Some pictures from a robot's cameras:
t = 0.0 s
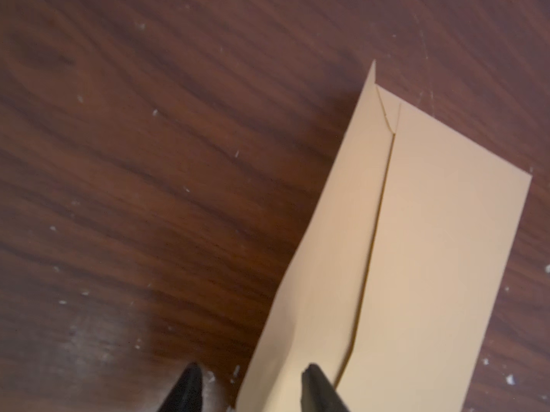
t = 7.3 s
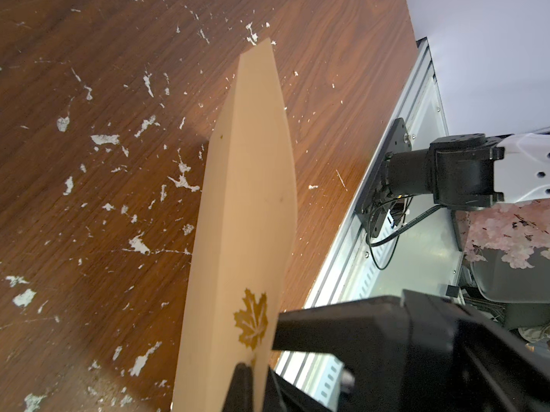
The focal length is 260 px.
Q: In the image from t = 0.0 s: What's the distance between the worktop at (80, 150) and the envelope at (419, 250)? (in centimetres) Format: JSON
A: {"value_cm": 15.5}
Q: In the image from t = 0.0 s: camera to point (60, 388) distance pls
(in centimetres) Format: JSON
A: {"value_cm": 8.5}
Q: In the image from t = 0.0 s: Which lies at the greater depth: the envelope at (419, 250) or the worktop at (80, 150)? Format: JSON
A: {"value": "envelope"}
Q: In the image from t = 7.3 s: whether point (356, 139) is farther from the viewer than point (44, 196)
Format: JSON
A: {"value": true}
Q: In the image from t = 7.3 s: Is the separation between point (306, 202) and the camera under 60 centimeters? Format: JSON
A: {"value": true}
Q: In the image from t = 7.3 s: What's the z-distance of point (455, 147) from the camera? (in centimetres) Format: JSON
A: {"value_cm": 35.7}
